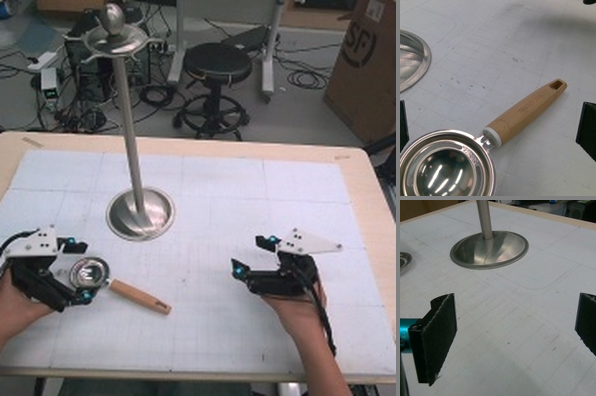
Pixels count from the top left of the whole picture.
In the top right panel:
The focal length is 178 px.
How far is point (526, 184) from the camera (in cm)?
14.0
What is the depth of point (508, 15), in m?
0.34
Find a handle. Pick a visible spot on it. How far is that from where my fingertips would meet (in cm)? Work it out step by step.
Where the fingertips would meet: pixel (489, 109), depth ~ 11.4 cm
Handle: pixel (526, 108), depth ~ 16.6 cm
Forward = object depth - fingertip depth = 16.6 - 11.4 = 5.2 cm
Right of the fingertips ~ 3.9 cm
Down from the fingertips ~ 0.2 cm
Total distance = sqrt(forward**2 + right**2 + down**2) = sqrt(5.2**2 + 3.9**2 + 0.2**2) = 6.5 cm
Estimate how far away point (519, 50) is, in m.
0.27
